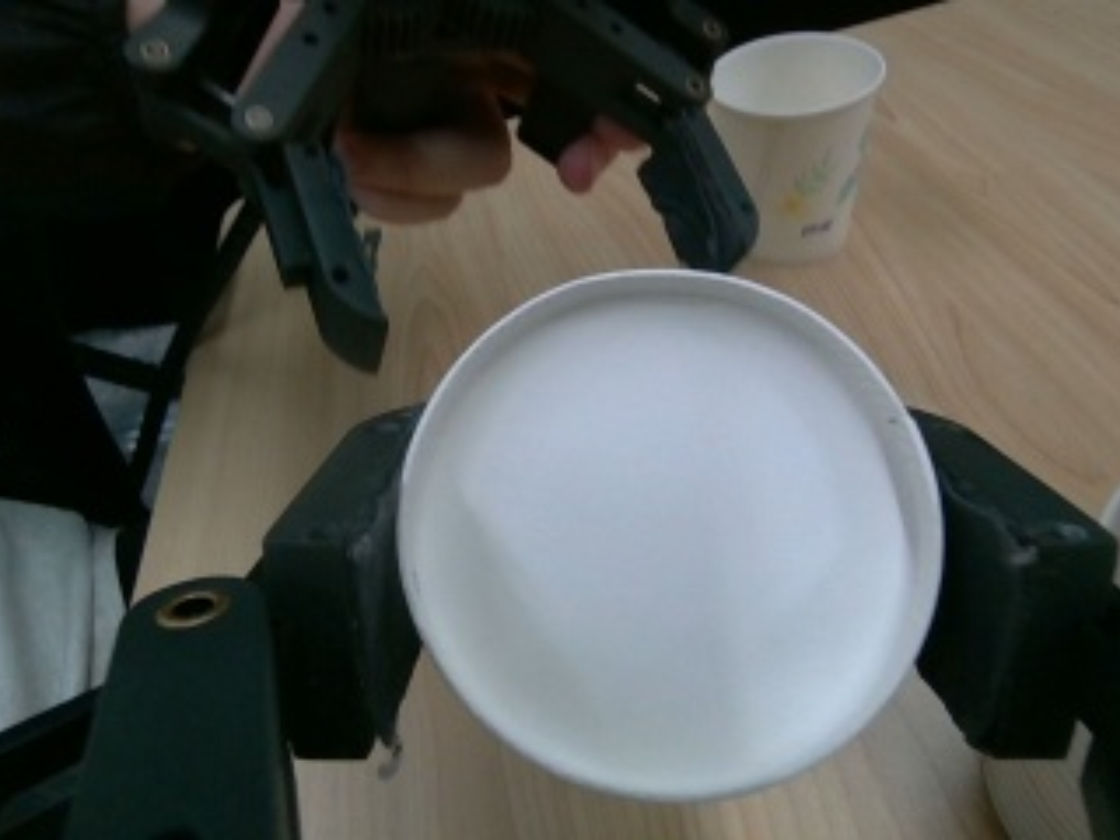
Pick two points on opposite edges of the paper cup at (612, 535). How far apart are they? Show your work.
True span ≈ 5.3 cm
Edges: (400, 535), (939, 535)
Span in the image = 939 - 400 = 539 px
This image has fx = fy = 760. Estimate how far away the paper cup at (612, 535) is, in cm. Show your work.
Depth = focal length · true span / span in the image = 760 · 5.3 / 539 = 7.5 cm
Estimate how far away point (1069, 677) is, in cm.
7.1
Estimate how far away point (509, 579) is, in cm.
7.7
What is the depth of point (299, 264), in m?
0.140
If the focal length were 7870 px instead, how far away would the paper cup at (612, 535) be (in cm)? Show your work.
Depth = focal length · true span / span in the image = 7870 · 5.3 / 539 = 77.4 cm
